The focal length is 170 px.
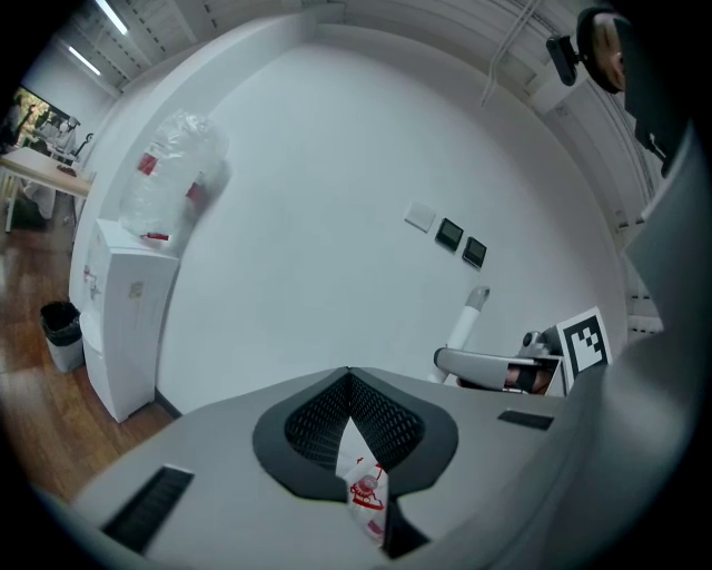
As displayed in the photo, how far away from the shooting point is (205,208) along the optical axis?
490 mm

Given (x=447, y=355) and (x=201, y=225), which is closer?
(x=447, y=355)

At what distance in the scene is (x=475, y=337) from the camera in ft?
1.740

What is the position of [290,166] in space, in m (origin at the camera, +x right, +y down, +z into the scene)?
(-0.226, -0.416, 0.508)

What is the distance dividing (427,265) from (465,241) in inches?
7.33

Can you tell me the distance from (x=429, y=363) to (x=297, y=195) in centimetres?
73.0

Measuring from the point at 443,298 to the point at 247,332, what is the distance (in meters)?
0.669

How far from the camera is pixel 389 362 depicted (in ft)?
1.690

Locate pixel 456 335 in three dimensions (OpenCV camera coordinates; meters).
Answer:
(0.122, 0.063, 0.177)

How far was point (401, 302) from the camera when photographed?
1.704 feet

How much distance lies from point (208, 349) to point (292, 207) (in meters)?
0.603

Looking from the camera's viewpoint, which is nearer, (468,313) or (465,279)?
(468,313)

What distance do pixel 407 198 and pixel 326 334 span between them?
0.526 m

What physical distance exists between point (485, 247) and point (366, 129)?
64.7 cm

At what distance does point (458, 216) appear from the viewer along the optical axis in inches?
21.03

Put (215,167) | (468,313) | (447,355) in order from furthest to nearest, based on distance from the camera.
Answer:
1. (215,167)
2. (468,313)
3. (447,355)

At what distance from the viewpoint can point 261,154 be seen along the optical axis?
1.648 feet

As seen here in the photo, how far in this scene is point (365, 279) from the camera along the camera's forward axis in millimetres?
515

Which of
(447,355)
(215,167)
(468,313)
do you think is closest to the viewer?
(447,355)

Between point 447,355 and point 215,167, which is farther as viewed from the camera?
point 215,167

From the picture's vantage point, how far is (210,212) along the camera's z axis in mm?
492

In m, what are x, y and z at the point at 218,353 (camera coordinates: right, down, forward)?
(-0.497, 0.260, 0.489)

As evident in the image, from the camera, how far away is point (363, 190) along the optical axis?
51.8 cm
